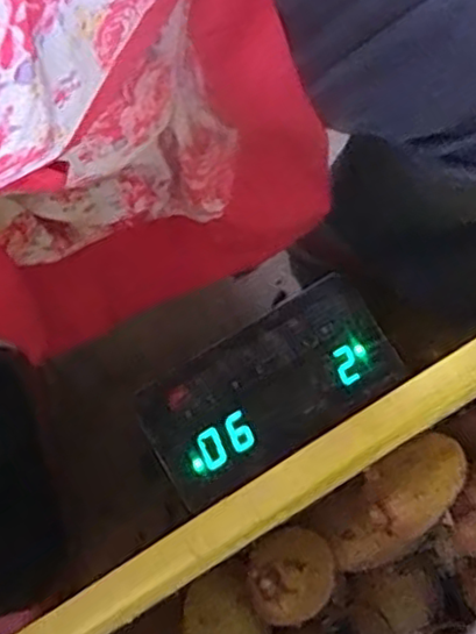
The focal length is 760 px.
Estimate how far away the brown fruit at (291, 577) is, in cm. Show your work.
Edges: (291, 526), (291, 627)
True size ≈ 5.7 cm
Size in the image = 627 − 526 = 101 px
Distance = focal length × true size ÷ size in the image = 760 × 5.7 ÷ 101 = 42.9 cm
